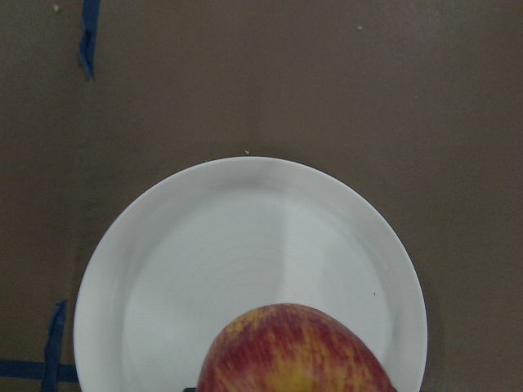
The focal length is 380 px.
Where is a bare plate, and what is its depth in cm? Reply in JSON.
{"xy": [245, 246], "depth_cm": 21.4}
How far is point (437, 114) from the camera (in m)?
0.227
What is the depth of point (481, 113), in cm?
22.8
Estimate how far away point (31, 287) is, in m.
0.217
